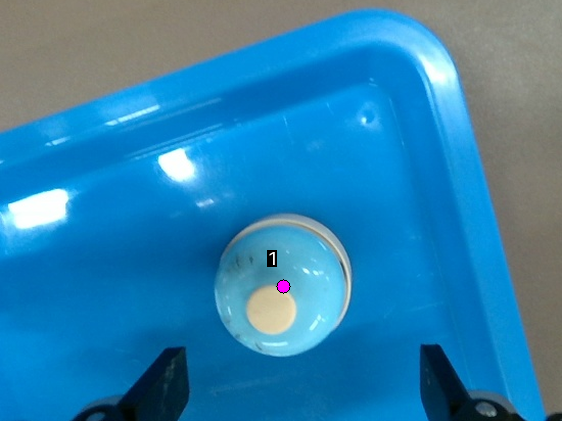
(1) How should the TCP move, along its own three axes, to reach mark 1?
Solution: 0.8 centimetres left / 2.9 centimetres up / 0.1 centimetres back.
